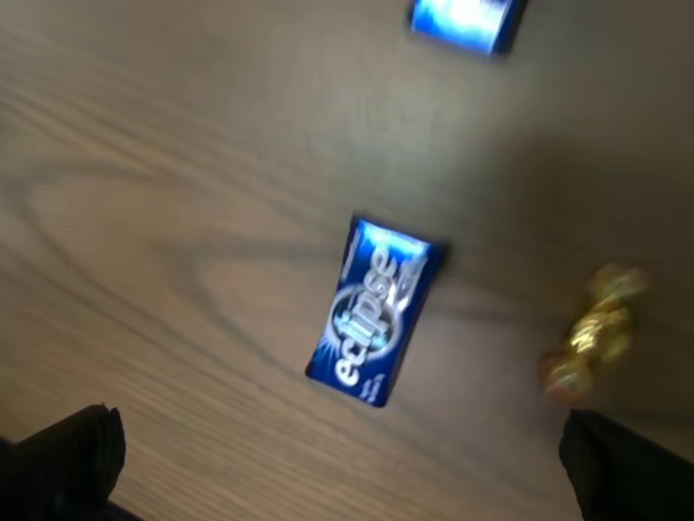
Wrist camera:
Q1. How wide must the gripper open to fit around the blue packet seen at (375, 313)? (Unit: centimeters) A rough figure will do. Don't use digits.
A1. three centimetres

